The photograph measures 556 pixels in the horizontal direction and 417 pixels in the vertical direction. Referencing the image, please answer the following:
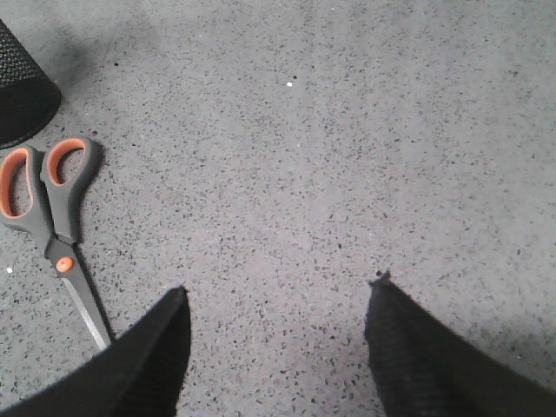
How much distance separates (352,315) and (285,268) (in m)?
0.05

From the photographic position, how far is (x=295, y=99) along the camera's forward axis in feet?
1.05

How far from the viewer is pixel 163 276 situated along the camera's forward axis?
25.7cm

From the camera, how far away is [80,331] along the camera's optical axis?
0.814 ft

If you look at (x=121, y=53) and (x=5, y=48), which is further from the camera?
(x=121, y=53)

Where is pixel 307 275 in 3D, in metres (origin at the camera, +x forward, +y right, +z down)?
(0.240, 0.015, 0.043)

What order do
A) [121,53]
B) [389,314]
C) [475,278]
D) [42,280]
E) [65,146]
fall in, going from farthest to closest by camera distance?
[121,53], [65,146], [42,280], [475,278], [389,314]

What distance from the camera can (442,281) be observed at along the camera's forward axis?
0.23 meters

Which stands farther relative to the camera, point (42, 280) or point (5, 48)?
point (5, 48)

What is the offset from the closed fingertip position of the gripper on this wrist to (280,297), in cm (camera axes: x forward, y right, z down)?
(11.9, -0.1, 2.3)

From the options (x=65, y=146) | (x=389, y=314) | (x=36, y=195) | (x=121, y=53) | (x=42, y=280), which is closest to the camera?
(x=389, y=314)

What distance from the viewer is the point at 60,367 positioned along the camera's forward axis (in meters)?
0.24

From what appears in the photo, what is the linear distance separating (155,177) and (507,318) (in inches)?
9.13

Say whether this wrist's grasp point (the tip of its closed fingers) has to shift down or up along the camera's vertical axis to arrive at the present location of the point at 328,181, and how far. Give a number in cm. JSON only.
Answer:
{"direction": "up", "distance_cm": 4.4}

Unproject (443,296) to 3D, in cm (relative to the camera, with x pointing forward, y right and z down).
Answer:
(22.0, 8.3, 5.0)

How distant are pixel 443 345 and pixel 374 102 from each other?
0.24 meters

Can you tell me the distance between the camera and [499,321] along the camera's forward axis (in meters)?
0.21

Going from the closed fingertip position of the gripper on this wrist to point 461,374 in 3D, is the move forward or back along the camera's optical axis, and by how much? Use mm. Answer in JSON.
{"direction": "back", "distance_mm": 47}

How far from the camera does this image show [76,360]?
0.785ft

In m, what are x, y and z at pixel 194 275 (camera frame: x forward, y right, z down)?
(0.254, -0.052, 0.045)

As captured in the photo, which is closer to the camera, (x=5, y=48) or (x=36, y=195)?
(x=36, y=195)

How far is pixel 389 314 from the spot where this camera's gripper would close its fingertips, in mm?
32

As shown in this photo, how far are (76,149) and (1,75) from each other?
7.8cm

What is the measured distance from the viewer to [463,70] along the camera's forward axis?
30.4cm

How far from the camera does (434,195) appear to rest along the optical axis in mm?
253

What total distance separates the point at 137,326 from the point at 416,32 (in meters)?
0.32

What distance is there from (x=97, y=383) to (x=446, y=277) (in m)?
0.20
